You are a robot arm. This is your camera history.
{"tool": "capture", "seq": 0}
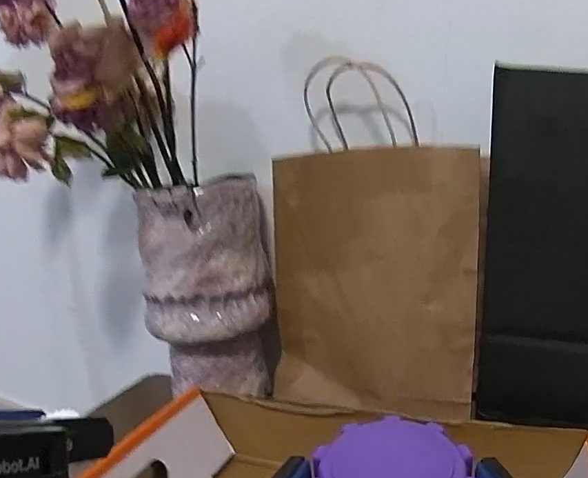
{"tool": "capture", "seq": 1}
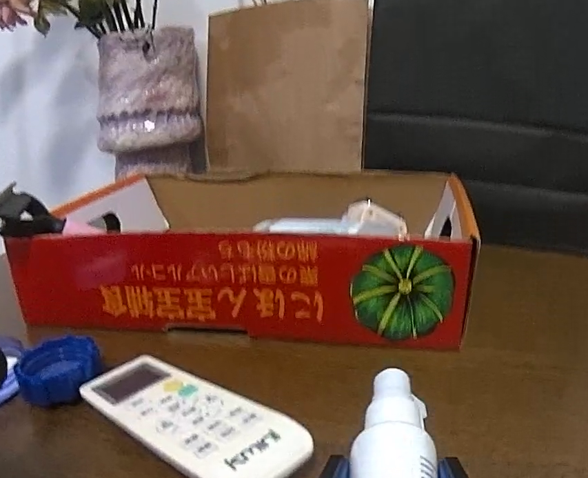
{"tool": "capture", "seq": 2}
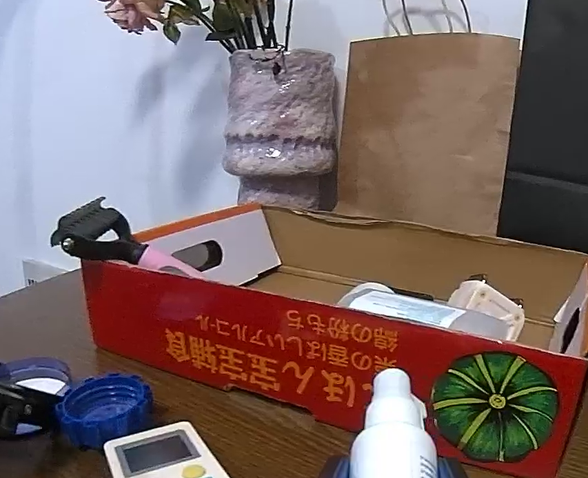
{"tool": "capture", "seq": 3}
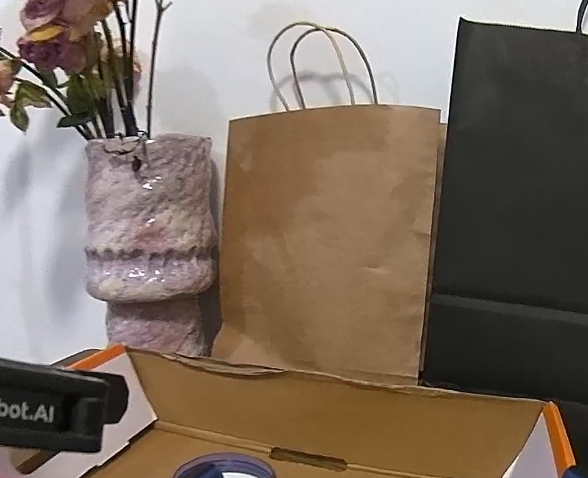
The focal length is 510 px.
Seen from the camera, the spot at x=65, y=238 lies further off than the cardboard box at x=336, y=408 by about 0.314 metres.
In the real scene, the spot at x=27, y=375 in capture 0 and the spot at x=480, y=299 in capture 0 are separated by 0.843 metres, point to point.
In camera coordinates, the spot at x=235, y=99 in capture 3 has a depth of 0.516 metres.
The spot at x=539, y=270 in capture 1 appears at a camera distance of 0.417 metres.
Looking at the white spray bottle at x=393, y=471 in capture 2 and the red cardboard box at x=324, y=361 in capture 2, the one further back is the red cardboard box.
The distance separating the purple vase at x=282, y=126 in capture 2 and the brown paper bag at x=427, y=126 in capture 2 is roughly 0.154 metres.
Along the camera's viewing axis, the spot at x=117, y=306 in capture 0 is 0.696 metres out.
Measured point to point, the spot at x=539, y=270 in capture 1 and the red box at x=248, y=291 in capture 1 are 0.268 metres apart.
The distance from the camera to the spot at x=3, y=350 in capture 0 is 0.897 metres.
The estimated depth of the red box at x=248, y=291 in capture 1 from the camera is 0.303 metres.
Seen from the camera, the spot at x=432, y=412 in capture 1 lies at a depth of 0.231 metres.
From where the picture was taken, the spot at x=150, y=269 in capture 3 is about 0.438 metres away.
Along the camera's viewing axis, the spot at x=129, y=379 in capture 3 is 0.380 metres out.
